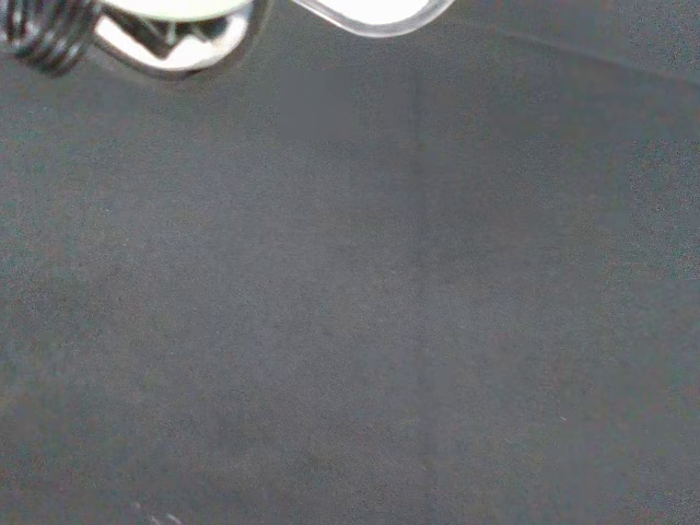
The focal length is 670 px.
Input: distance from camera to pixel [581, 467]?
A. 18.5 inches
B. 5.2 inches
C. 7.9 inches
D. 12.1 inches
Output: D
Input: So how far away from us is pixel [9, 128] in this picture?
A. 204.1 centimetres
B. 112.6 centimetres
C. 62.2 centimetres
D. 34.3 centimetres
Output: D
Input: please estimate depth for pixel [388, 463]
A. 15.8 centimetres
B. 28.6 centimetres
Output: B
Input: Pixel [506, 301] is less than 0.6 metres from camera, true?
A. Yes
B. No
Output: A
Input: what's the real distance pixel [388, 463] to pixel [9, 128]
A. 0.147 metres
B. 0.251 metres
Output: B
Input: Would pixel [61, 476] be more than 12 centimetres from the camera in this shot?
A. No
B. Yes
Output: B
